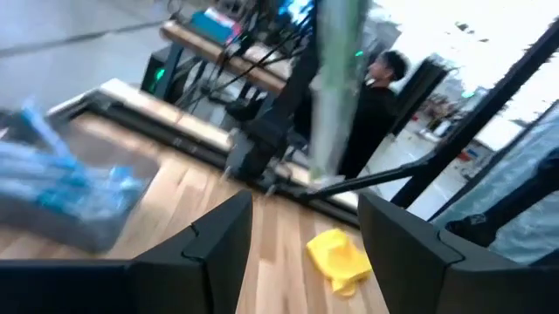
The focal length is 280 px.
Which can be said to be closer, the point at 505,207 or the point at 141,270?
the point at 141,270

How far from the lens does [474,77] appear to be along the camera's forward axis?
4.328 meters

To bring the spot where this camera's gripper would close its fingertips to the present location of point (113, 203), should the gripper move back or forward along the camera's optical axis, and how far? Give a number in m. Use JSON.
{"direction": "forward", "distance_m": 0.276}

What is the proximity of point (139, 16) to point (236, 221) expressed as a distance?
5303 millimetres

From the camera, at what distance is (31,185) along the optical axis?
0.326 metres

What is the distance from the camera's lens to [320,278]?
528mm

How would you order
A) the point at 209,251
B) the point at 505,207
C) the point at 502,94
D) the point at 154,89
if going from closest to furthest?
the point at 209,251 → the point at 502,94 → the point at 505,207 → the point at 154,89

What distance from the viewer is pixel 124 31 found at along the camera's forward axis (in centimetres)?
359.6

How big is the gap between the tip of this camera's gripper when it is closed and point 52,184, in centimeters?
37.5

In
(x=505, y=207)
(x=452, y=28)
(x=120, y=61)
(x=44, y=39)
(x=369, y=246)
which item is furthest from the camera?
(x=452, y=28)

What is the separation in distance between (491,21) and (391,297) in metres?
5.405

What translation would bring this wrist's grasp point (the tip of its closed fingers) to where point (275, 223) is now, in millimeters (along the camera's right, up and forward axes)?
(-22, -115, 482)

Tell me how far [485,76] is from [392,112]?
3.579 m

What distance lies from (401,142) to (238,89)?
307.3 cm

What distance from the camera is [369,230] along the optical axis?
0.094m

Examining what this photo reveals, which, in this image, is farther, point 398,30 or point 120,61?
point 398,30

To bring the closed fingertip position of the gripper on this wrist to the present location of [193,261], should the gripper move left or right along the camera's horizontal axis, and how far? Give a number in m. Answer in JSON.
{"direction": "left", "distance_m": 0.028}

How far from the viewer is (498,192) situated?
2.120 m

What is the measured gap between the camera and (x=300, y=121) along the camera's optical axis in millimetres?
2258

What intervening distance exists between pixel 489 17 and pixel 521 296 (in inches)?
213.62

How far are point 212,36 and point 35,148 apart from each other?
157.9 centimetres

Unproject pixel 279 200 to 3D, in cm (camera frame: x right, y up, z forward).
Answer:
(-0.3, -9.6, 66.8)

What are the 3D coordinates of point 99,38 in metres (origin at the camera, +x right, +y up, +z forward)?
(-1.987, 1.319, 3.054)

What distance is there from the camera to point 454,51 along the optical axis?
4.338 m

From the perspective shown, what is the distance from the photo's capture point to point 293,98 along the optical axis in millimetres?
567

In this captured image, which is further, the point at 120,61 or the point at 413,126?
the point at 413,126

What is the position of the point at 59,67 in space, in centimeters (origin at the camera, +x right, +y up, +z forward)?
(-179.2, 74.4, 226.3)
